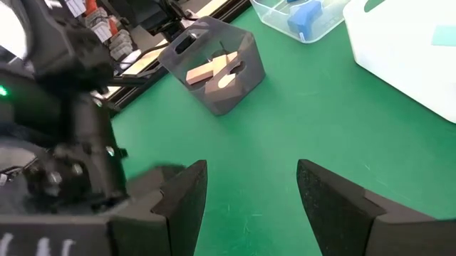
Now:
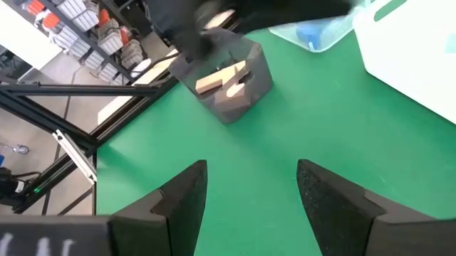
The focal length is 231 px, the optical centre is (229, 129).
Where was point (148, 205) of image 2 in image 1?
on the gripper
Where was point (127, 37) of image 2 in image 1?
[116, 27]
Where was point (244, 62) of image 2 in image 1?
[235, 52]
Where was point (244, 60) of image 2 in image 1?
[236, 51]
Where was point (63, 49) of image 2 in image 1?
hidden
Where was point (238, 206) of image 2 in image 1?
[228, 197]
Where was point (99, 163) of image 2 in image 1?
hidden
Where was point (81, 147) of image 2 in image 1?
hidden
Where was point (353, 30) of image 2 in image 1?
[343, 21]
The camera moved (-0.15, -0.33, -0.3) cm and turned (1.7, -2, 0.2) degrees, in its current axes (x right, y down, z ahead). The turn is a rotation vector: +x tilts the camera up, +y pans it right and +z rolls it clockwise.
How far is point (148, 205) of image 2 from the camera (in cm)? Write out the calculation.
Match in image 1: it moves with the camera, so can't triangulate
Estimated depth ~ 6.3 cm
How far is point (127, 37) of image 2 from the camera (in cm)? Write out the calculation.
Match in image 1: (116, 27)
Lens distortion: small
Without the rotation = (116, 27) rotated by (-1.7, 2, -0.2) degrees = (127, 37)
Parallax in x = 127 - 127 = 0 px, too small to triangulate
Estimated depth ~ 285.6 cm
